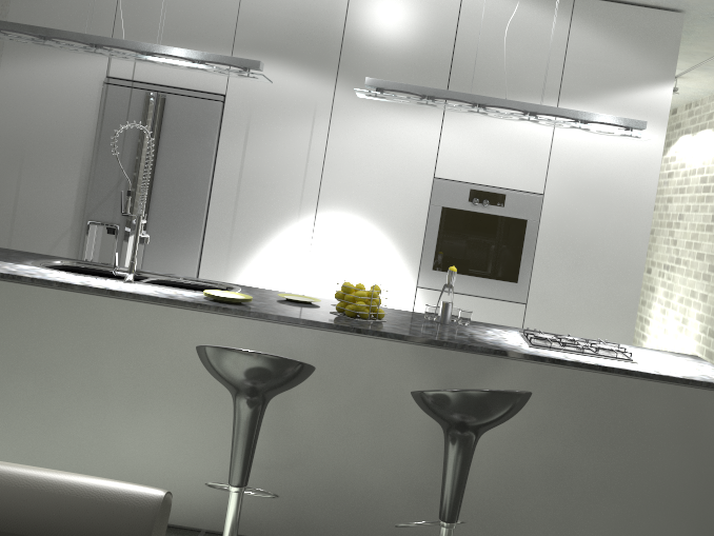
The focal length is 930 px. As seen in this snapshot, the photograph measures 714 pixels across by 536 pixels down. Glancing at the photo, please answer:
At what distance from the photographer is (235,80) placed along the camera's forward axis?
5.89 m

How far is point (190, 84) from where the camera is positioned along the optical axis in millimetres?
5907

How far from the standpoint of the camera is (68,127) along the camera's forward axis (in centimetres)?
598

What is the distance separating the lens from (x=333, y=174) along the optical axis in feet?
19.3

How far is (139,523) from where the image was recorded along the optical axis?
2.41m

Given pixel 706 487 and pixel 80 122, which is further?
pixel 80 122

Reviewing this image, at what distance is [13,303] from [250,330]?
3.34 ft

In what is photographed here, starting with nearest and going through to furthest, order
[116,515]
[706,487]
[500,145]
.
[116,515] → [706,487] → [500,145]

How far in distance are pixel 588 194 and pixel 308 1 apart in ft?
7.01

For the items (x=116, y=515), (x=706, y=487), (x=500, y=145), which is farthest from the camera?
(x=500, y=145)

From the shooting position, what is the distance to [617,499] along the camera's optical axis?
399 cm

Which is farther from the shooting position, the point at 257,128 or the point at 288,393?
the point at 257,128

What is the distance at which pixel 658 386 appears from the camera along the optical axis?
3.95 metres

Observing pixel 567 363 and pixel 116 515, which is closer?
pixel 116 515

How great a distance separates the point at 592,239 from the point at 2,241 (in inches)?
146

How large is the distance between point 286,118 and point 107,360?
7.56ft

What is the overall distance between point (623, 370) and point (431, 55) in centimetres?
264

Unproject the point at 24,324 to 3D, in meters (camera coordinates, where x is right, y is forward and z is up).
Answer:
(-1.41, 4.12, -0.24)

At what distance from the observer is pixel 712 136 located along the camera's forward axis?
8.36m

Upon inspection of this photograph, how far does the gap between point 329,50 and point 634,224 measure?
2215 mm

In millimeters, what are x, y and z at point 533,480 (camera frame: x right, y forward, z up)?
(758, 4013, -911)

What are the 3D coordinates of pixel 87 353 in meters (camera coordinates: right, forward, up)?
(-1.14, 4.11, -0.36)

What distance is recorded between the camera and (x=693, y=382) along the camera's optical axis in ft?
12.9
